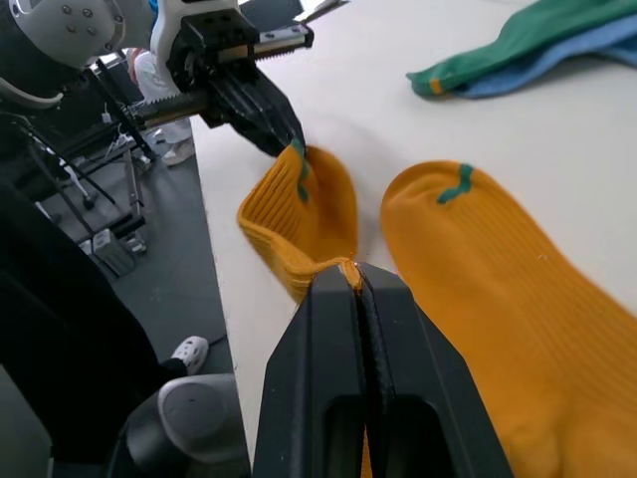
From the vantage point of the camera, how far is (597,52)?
0.939 ft

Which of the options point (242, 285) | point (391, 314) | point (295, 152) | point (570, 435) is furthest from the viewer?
point (242, 285)

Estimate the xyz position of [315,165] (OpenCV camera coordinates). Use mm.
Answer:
(-3, -40, 218)

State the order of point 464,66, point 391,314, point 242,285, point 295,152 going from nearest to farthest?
point 391,314
point 295,152
point 242,285
point 464,66

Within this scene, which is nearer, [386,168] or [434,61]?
[386,168]

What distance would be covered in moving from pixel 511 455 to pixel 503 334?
49 millimetres

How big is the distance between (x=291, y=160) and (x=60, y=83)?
21.3cm

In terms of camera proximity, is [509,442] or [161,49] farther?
[161,49]

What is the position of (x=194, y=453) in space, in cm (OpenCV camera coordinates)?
(-10.8, 18.7, 33.4)

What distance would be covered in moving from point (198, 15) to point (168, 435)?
32.5cm

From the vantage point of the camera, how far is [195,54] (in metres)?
0.221

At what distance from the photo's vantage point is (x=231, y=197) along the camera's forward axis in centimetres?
33.9

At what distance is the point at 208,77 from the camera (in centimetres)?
22.6

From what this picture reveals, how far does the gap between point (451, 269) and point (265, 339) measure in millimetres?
109

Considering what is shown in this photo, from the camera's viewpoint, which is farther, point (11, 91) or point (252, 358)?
point (11, 91)

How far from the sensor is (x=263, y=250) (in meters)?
0.157

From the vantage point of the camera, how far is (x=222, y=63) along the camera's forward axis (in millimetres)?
223

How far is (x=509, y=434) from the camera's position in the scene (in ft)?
0.459

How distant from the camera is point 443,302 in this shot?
0.624 ft

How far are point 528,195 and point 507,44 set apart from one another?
0.170m

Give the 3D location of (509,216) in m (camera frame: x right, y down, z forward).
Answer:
(0.102, -0.011, 0.208)

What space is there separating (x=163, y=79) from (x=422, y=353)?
9.55 inches

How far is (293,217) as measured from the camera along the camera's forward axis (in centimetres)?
19.8
